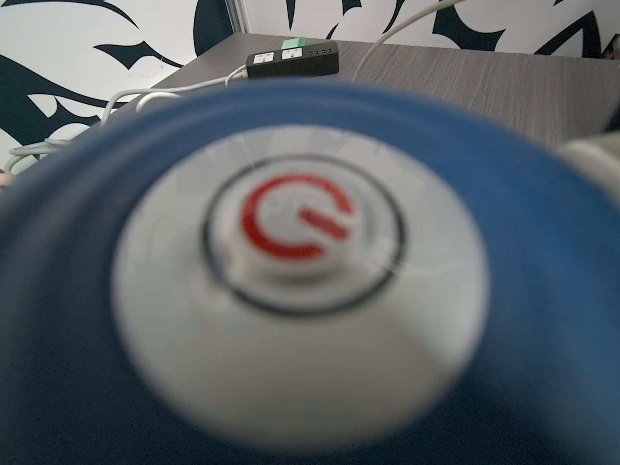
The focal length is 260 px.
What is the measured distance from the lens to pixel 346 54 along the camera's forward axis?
1.601ft

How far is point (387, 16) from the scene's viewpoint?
513 millimetres

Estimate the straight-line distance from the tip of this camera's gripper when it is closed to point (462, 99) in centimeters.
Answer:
40.7

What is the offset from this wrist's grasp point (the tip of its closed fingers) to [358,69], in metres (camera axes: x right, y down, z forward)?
(0.088, -0.308, 0.345)

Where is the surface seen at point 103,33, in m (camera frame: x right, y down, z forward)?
(-0.370, -0.334, 0.430)

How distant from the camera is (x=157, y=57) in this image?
0.520 metres

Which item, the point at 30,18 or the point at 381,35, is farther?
the point at 381,35

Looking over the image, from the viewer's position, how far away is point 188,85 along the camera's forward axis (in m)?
0.481

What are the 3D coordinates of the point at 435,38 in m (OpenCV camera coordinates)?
(0.239, -0.350, 0.503)

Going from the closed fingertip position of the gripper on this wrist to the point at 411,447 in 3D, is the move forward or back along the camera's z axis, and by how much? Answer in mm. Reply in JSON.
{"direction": "back", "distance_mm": 36}

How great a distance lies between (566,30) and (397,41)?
259 millimetres

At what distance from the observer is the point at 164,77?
54.2cm

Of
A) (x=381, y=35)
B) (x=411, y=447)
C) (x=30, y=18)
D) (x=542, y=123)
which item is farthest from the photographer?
(x=381, y=35)

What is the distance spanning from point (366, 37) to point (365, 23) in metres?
0.024

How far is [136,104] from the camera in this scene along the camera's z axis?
0.461 metres

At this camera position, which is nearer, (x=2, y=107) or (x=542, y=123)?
(x=542, y=123)

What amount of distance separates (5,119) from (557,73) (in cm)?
81.2

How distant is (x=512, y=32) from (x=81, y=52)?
0.736 m

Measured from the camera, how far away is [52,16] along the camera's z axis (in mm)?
371

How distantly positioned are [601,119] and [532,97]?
7.2 cm

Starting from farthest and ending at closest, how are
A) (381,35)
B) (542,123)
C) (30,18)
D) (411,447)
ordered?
1. (381,35)
2. (30,18)
3. (542,123)
4. (411,447)

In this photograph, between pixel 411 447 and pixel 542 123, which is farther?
pixel 542 123

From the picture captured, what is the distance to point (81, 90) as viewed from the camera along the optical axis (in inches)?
16.84

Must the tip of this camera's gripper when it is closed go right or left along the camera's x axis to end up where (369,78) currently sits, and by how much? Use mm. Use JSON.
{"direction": "right", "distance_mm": 102}

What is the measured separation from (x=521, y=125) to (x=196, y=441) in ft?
1.369

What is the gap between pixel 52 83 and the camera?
0.394 m

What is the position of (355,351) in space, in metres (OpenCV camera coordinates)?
(0.016, 0.041, 0.099)
